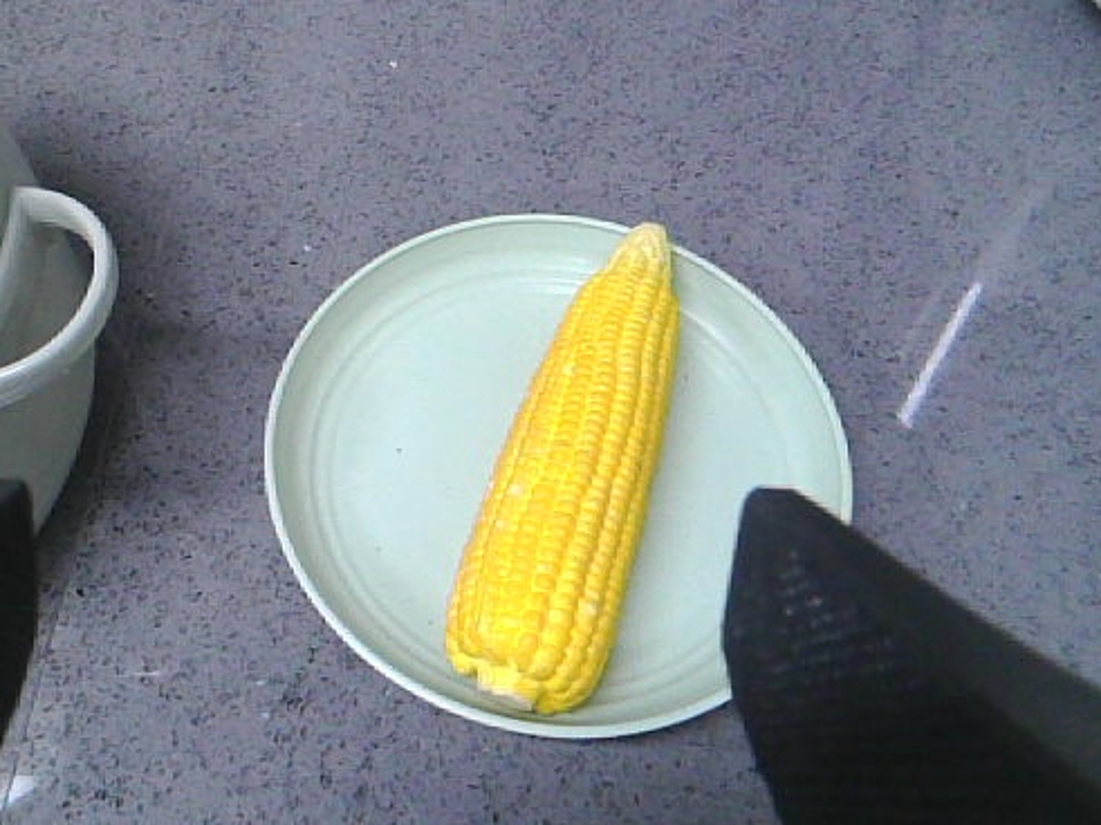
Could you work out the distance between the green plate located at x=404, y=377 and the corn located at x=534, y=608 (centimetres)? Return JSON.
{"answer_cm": 12}
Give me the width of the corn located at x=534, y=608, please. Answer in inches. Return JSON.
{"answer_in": 2}
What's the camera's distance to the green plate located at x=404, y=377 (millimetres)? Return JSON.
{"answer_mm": 416}
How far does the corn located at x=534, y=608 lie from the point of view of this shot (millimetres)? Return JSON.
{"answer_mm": 324}
